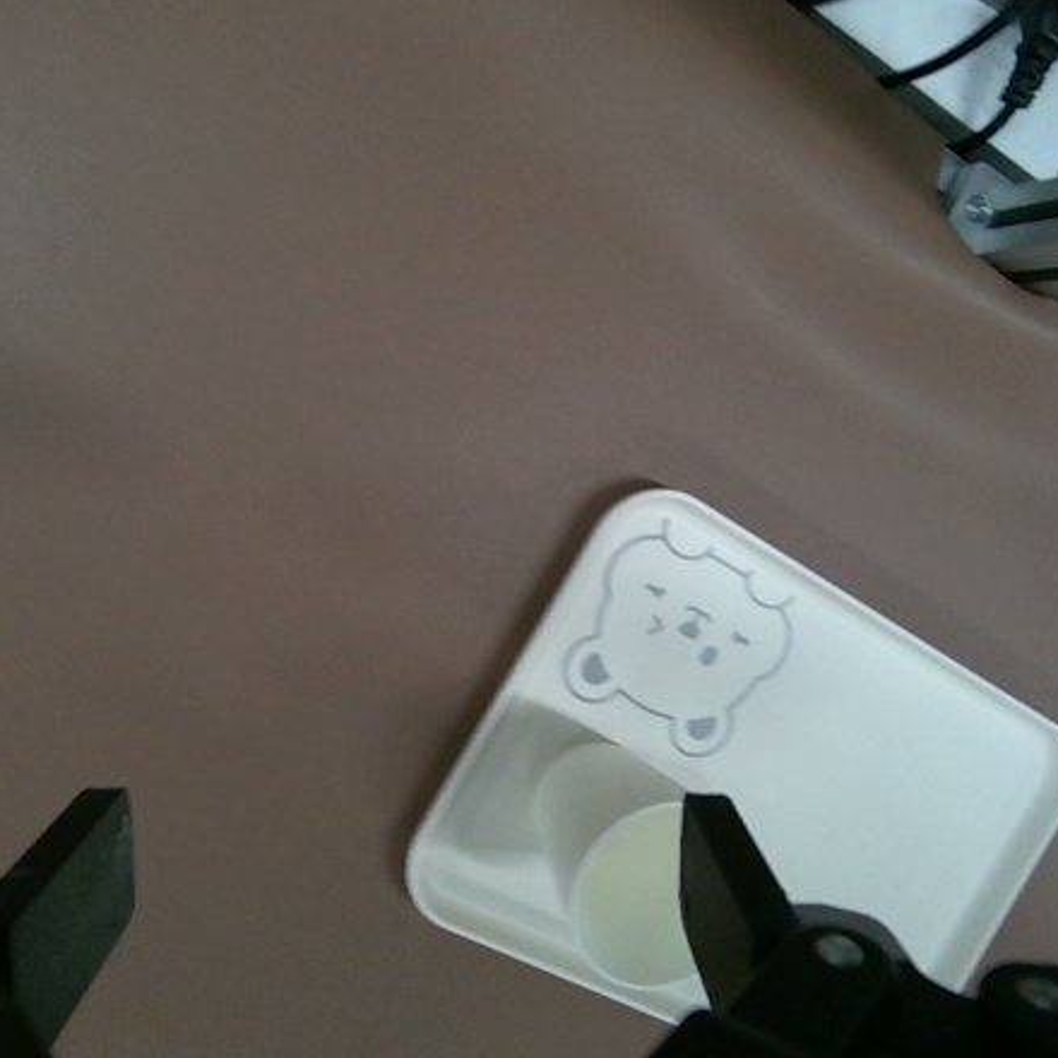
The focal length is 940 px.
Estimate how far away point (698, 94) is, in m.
0.399
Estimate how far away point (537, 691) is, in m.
0.415
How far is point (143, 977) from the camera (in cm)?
39.7
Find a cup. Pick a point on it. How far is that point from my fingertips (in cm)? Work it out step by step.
Where the fingertips would meet: at (406, 843), depth ≈ 16.4 cm
Cup: at (609, 816), depth ≈ 35.1 cm
Forward = object depth - fingertip depth = 35.1 - 16.4 = 18.7 cm
Right of the fingertips ≈ 6.5 cm
Down from the fingertips ≈ 6.0 cm
Distance = sqrt(forward^2 + right^2 + down^2) = sqrt(18.7^2 + 6.5^2 + 6.0^2) = 20.7 cm
